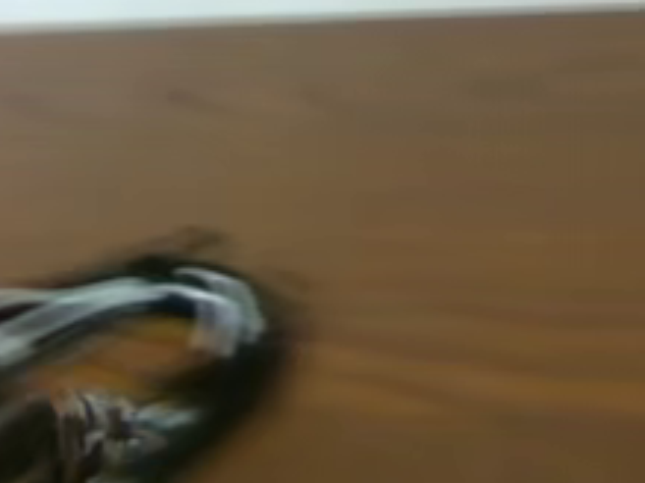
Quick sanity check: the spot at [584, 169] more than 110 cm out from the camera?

no

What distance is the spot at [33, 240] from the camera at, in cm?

50.1 cm

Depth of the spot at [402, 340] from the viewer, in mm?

377 mm

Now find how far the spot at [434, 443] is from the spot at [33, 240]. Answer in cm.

25.2 cm

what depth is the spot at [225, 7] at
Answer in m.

0.685 m

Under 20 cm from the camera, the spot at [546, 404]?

no

